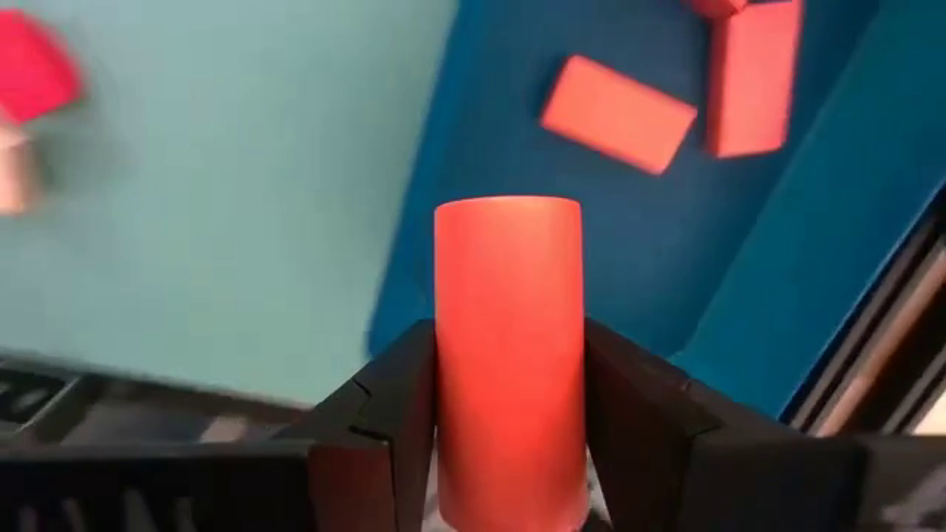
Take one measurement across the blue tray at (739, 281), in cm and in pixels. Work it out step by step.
Actual span ≈ 20.9 cm
Opposite edges: (423, 141), (914, 216)
Span in the image = √((914 − 423)² + (216 − 141)²) = 497 px
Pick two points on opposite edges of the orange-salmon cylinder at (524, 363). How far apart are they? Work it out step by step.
Actual span ≈ 2.7 cm
Opposite edges: (438, 365), (583, 363)
Span in the image = √((583 − 438)² + (365 − 363)²) = 145 px
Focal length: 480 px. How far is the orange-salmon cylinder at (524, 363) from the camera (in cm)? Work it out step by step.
Depth = focal length × actual span ÷ span in the image = 480 × 2.7 ÷ 145 = 8.9 cm
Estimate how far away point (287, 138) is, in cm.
23.7
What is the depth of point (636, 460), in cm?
7.5
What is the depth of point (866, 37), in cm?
21.0
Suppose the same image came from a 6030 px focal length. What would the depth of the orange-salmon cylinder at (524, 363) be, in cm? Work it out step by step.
Depth = focal length × actual span ÷ span in the image = 6030 × 2.7 ÷ 145 = 112.3 cm
